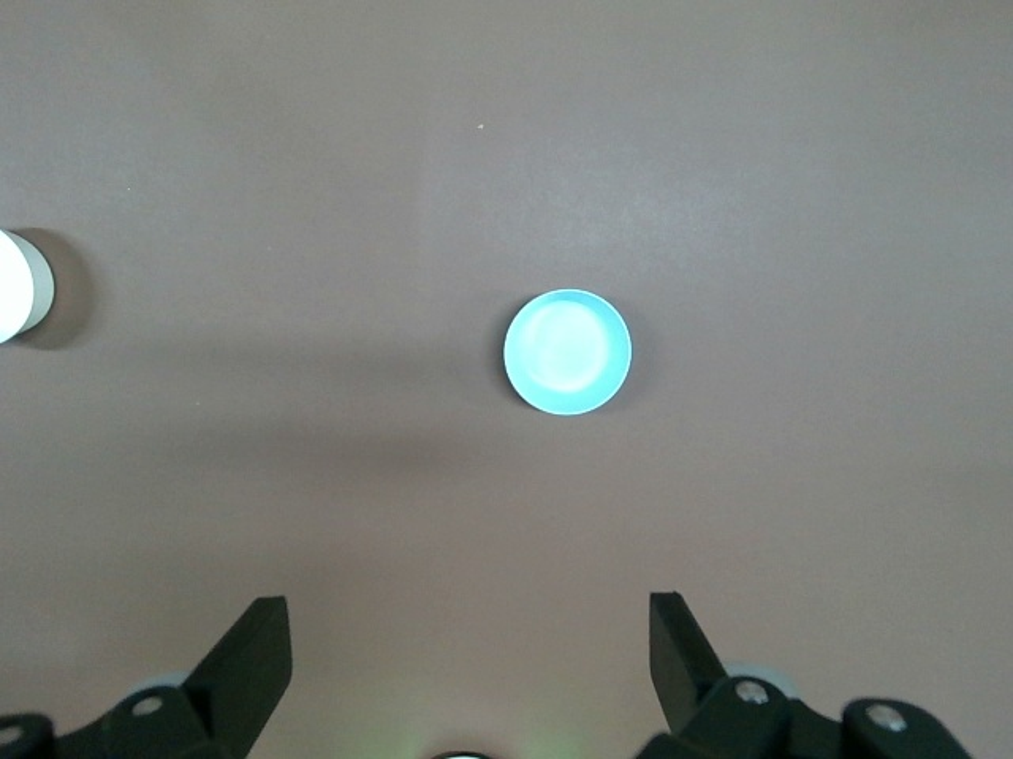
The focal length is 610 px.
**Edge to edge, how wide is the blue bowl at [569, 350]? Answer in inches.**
Something like 5 in.

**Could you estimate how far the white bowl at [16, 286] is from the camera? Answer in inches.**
22 in or so.

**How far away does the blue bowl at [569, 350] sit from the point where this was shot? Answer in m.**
0.61 m or so.

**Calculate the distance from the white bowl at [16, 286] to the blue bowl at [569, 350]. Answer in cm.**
I get 52 cm.

